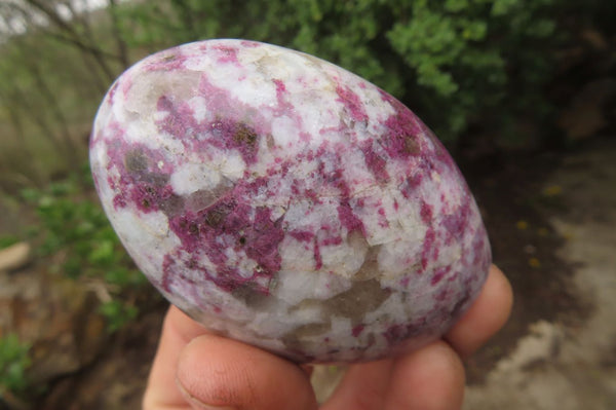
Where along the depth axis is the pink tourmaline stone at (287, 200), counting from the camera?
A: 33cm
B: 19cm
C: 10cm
C
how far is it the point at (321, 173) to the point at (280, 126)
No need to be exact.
1cm
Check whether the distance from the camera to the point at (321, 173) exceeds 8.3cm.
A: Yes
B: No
A
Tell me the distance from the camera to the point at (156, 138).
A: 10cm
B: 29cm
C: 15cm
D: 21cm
A
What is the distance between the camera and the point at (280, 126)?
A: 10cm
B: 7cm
A
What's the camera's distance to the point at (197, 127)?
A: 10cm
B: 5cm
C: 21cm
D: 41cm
A
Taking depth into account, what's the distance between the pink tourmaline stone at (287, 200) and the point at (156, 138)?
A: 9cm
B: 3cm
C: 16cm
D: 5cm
B
